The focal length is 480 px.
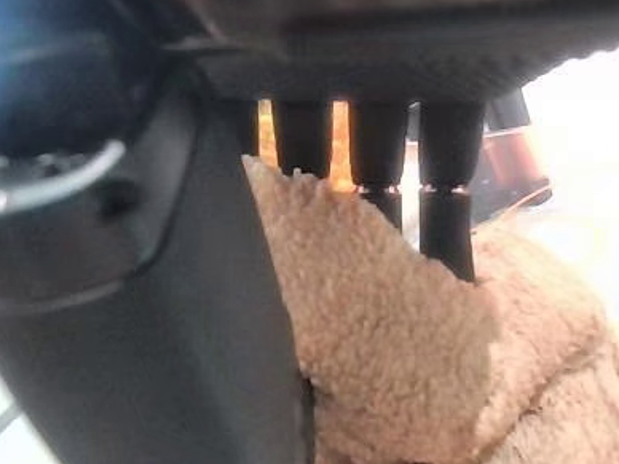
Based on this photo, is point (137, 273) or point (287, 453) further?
point (287, 453)

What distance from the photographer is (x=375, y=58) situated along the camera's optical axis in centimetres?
6.1

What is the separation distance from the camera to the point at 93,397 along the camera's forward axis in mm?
59

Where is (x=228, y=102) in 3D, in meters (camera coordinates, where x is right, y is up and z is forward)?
(-0.013, 0.021, 0.078)

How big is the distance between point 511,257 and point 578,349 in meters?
0.02

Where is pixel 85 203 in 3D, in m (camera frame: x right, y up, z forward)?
(-0.022, 0.003, 0.049)

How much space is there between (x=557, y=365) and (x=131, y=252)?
76 millimetres

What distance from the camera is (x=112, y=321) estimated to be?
0.180 ft

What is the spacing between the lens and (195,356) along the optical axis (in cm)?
6.0

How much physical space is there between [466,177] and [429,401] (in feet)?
0.19

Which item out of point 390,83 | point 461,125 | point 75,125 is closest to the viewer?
point 75,125

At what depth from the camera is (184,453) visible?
0.214 feet

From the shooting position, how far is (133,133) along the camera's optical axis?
5.1 centimetres

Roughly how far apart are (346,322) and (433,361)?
1.7 cm

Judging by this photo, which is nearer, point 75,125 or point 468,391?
point 75,125

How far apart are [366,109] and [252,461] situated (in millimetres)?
74

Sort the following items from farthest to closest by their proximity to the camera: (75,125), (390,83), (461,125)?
(461,125)
(390,83)
(75,125)

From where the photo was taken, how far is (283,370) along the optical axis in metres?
0.07

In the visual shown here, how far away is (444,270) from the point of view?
0.09 meters

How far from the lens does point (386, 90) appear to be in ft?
0.24

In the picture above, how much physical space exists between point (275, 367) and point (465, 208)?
6.2 centimetres

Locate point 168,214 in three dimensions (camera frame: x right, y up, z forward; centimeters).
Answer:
(-1.5, 0.2, 5.4)

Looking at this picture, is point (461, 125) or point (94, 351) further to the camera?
point (461, 125)
